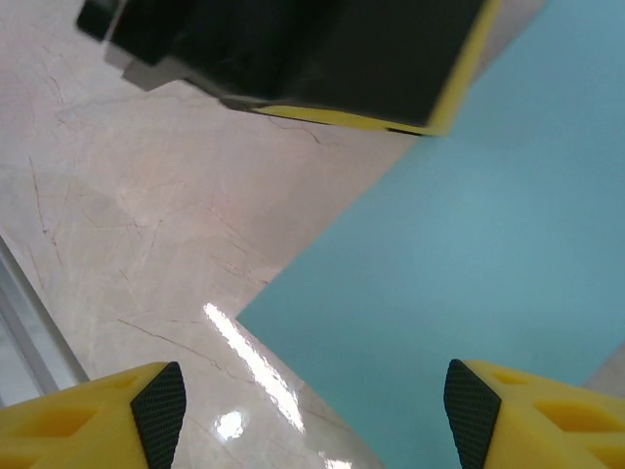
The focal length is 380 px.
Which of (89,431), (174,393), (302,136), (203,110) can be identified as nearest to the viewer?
(89,431)

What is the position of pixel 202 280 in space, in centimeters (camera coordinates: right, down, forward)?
(-4.8, 2.0, 17.4)

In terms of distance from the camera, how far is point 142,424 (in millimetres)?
72

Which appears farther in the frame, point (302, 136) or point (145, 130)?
point (145, 130)

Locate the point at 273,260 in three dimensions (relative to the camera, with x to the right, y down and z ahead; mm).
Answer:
(-15, 10, 166)

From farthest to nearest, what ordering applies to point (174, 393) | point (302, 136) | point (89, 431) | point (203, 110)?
1. point (203, 110)
2. point (302, 136)
3. point (174, 393)
4. point (89, 431)

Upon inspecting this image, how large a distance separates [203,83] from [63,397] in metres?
0.06

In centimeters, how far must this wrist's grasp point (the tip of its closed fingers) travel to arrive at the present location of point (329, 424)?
6.2

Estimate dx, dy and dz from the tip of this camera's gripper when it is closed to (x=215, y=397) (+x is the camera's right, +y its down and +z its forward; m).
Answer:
(-0.040, 0.032, 0.067)

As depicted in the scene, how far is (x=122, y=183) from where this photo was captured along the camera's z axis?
20.2 centimetres

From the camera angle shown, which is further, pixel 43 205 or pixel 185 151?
pixel 43 205

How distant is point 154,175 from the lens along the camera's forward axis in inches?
7.73

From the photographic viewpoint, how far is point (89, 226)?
7.95 inches

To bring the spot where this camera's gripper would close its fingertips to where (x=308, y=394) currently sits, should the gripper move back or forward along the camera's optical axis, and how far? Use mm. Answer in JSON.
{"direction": "forward", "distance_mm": 56}

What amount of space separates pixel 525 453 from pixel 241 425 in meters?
0.12

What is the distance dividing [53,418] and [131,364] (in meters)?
0.12

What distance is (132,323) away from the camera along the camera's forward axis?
180 millimetres

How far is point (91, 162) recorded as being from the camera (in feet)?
0.70

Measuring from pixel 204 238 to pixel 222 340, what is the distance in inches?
1.85

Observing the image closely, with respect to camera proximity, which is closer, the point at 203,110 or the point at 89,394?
the point at 89,394

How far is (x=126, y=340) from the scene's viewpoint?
0.18 m

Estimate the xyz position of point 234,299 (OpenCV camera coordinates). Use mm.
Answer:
(-32, 28, 167)

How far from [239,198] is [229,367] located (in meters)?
0.07

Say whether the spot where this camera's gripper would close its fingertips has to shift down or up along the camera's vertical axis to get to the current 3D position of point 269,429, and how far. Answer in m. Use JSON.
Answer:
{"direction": "down", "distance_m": 0.041}

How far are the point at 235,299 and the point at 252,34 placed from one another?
0.392 feet

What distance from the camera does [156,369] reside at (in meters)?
0.08

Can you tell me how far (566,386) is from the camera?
2.86 inches
